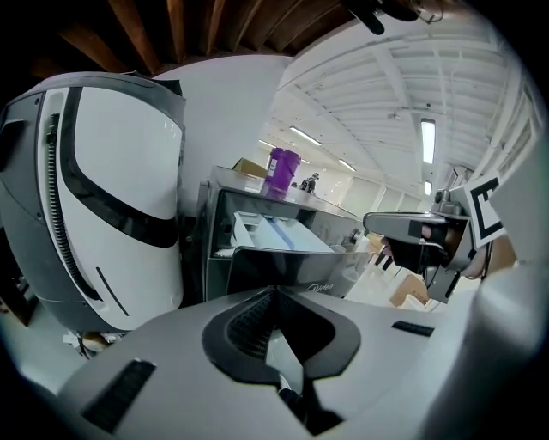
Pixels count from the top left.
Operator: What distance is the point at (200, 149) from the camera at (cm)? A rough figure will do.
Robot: 121
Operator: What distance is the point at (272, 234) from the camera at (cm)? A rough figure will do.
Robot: 22
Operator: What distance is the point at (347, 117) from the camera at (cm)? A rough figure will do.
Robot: 208
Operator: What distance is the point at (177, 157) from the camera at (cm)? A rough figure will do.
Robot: 34
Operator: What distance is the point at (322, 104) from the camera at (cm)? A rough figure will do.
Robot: 201
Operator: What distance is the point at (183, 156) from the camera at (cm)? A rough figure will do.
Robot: 98
